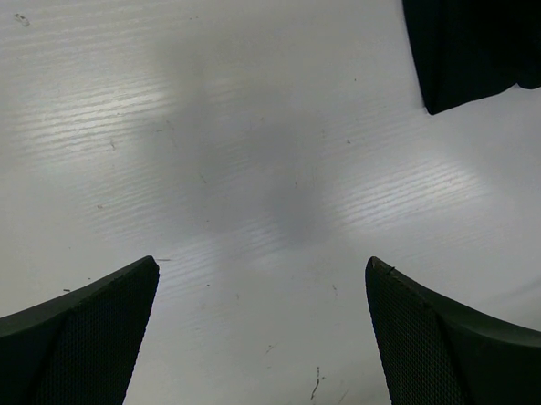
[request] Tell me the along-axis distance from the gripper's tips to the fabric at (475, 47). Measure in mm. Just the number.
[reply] 181
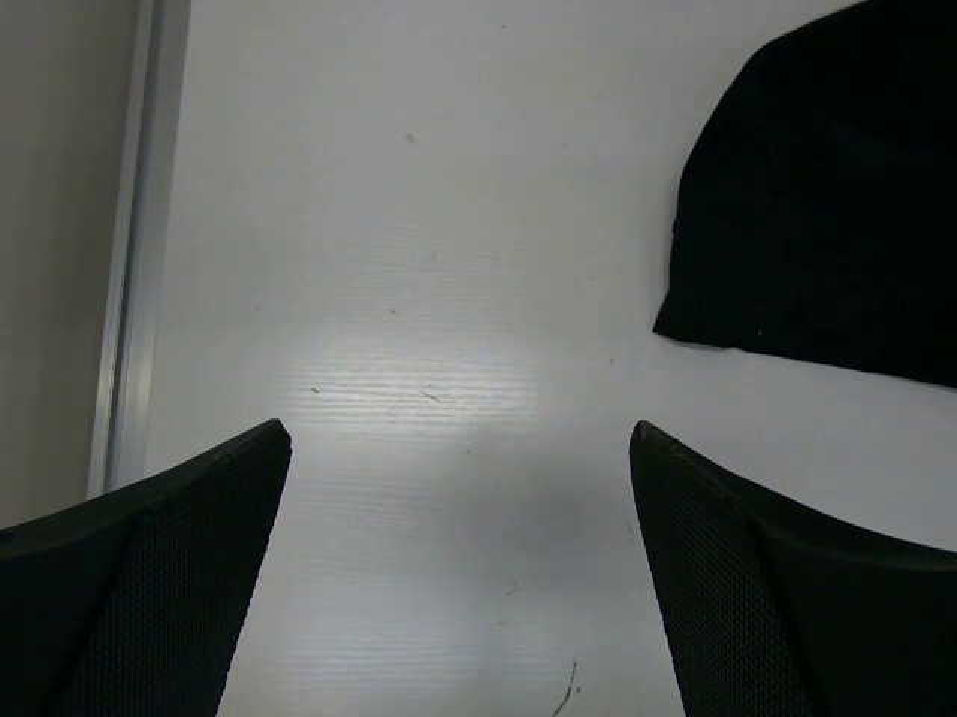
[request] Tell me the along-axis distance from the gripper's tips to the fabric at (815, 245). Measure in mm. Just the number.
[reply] 215
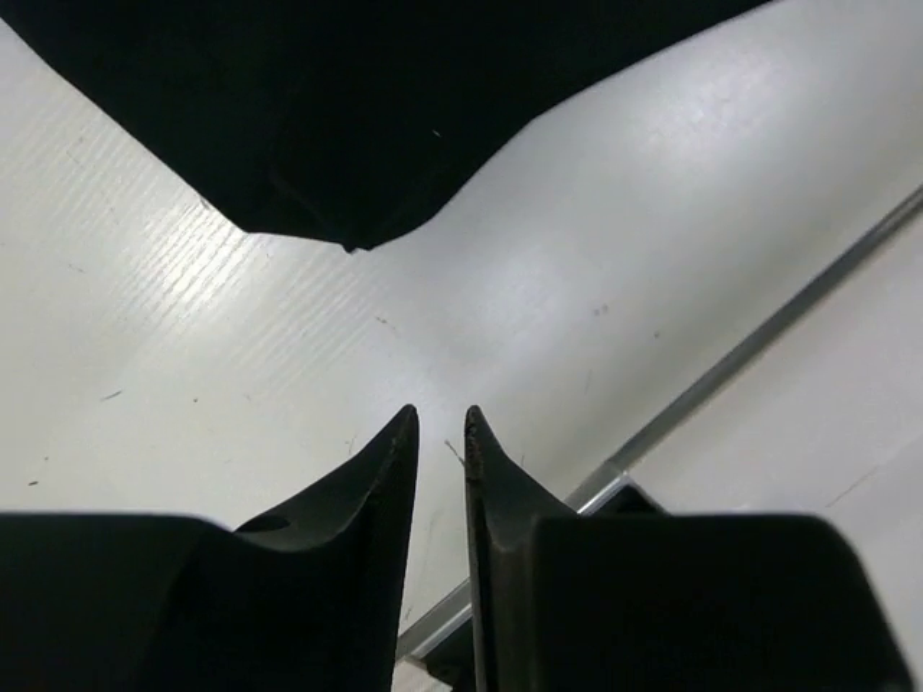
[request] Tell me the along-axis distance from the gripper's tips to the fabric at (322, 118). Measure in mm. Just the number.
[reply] 161
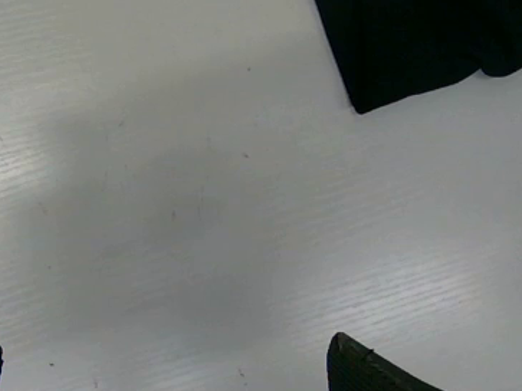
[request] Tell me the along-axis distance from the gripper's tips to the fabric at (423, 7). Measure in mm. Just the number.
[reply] 221
